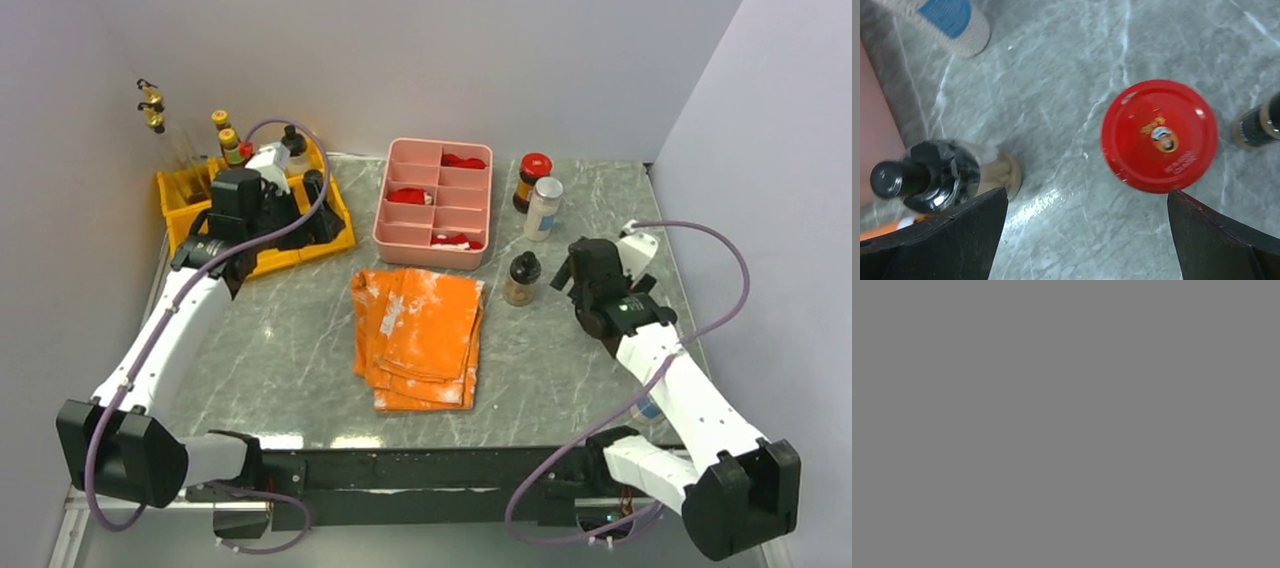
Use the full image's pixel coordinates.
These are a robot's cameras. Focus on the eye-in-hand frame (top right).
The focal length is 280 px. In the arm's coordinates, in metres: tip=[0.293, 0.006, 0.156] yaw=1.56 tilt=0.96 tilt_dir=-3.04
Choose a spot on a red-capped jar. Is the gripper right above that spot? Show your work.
Red-capped jar: pixel (1160, 136)
Spot straight below the gripper: (1115, 190)
Error right in the image ≈ 0.040 m
Error up in the image ≈ 0.032 m
Image right, in the arm's axes = (cos(yaw), sin(yaw)) = (cos(1.56), sin(1.56)) = (0.011, 1.000)
Image up, in the arm's axes = (-sin(yaw), cos(yaw)) = (-1.000, 0.011)
Move = error right · image right + error up · image up = 0.040 · (0.011, 1.000) + 0.032 · (-1.000, 0.011) = (-0.032, 0.040) m
New position = tip + move = (0.293, 0.006) + (-0.032, 0.040) = (0.261, 0.046) m
Distance to move = √((-0.032)² + 0.040²) = 0.051 m
Lined up (within 0.02 m)? 0.051 ≥ 0.02, so no
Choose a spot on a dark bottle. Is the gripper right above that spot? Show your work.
Dark bottle: pixel (929, 175)
Spot straight below the gripper: (1115, 190)
Error right in the image ≈ -0.114 m
Error up in the image ≈ 0.011 m
Image right, in the arm's axes = (cos(yaw), sin(yaw)) = (cos(1.56), sin(1.56)) = (0.011, 1.000)
Image up, in the arm's axes = (-sin(yaw), cos(yaw)) = (-1.000, 0.011)
Move = error right · image right + error up · image up = -0.114 · (0.011, 1.000) + 0.011 · (-1.000, 0.011) = (-0.012, -0.114) m
New position = tip + move = (0.293, 0.006) + (-0.012, -0.114) = (0.281, -0.108) m
Distance to move = √((-0.012)² + (-0.114)²) = 0.115 m
Lined up (within 0.02 m)? 0.115 ≥ 0.02, so no
